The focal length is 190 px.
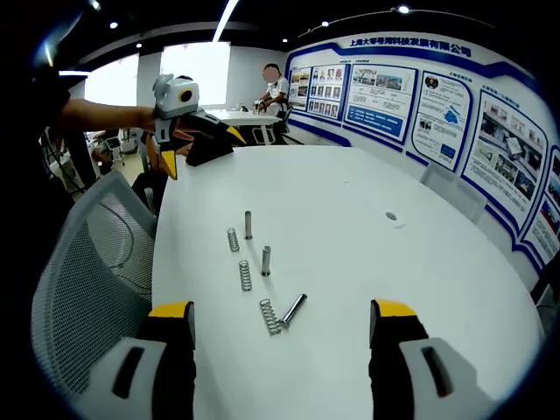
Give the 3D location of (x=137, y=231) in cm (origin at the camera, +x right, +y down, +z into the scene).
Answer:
(-31.0, 3.2, 30.4)

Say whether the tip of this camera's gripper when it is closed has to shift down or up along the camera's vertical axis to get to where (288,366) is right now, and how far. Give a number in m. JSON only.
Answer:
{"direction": "down", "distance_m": 0.120}

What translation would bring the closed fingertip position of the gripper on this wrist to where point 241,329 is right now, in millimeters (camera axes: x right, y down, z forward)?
(-60, 87, 81)

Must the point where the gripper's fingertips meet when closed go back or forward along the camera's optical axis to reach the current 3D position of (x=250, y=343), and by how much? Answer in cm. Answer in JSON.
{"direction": "forward", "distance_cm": 6.6}

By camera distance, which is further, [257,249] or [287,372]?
[257,249]

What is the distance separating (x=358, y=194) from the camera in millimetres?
560

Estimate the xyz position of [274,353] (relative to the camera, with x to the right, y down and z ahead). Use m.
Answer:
(-0.011, 0.171, 0.183)

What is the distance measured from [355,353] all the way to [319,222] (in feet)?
0.95

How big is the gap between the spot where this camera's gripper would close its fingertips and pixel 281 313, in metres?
0.13

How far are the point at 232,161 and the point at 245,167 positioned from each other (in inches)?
3.60

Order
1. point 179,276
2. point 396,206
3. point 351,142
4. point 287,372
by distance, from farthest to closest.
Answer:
point 351,142 → point 396,206 → point 179,276 → point 287,372

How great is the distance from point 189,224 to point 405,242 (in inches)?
20.10

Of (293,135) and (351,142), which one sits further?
(293,135)

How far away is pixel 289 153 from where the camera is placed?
32.76 inches

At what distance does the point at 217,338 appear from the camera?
0.19 m

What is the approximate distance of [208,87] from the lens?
11.015ft

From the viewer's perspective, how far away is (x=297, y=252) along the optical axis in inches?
13.17

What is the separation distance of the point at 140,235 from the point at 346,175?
701 mm

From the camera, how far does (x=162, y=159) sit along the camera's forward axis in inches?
9.28

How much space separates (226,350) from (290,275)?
157 millimetres

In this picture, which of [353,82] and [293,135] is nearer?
[353,82]

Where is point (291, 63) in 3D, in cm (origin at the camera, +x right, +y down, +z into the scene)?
(21.0, -380.7, 342.2)

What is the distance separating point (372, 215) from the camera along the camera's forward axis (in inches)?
18.42

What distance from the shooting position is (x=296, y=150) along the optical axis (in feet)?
2.90

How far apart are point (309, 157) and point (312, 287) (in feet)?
2.16

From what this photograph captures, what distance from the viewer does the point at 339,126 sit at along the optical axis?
108.74 inches

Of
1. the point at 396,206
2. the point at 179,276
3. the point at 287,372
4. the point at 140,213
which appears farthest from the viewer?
the point at 396,206
